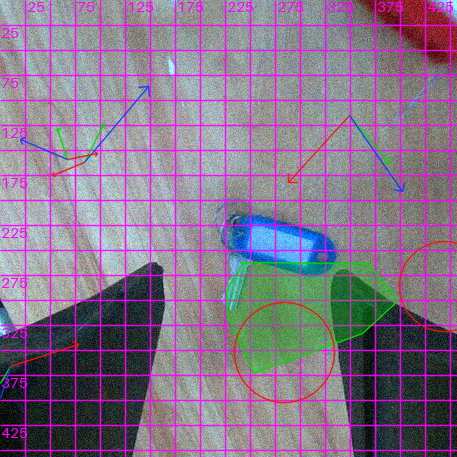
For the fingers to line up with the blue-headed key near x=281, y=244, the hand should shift 1.4 centimetres to the right.
